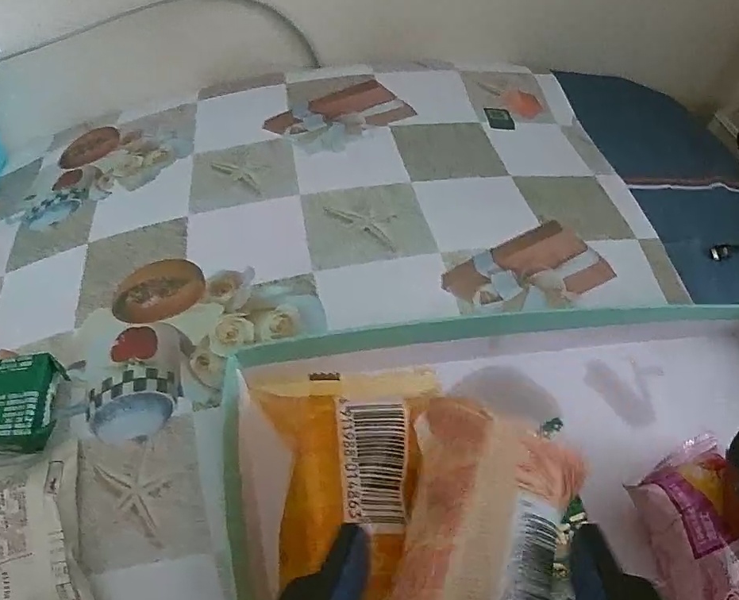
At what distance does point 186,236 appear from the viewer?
265mm

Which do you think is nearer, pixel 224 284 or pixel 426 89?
pixel 224 284

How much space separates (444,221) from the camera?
0.276 m

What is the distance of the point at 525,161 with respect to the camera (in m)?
0.316

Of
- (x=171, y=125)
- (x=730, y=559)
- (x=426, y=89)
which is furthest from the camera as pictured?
(x=426, y=89)

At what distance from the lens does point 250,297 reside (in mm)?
241

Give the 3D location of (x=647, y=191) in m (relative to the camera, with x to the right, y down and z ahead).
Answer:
(0.198, -0.091, 0.316)

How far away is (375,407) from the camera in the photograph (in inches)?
6.51

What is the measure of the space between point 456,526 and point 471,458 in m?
0.025

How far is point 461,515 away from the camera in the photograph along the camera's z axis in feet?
0.396

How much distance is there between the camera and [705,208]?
0.317 metres

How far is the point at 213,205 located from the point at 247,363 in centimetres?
13.0

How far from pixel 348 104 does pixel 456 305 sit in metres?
0.188

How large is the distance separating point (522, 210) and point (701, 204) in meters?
0.170

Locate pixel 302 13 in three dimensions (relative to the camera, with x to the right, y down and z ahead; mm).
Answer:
(-63, -230, 338)

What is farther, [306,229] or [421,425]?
[306,229]

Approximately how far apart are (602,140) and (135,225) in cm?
33.9

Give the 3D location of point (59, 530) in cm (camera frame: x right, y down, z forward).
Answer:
(-13.4, 8.2, 15.6)

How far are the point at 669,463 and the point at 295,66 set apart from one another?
387 millimetres

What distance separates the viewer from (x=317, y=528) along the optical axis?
14.1cm

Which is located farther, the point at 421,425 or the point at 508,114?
the point at 508,114

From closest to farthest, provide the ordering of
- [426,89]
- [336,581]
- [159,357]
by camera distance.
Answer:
[336,581] < [159,357] < [426,89]

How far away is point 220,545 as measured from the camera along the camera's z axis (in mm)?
172
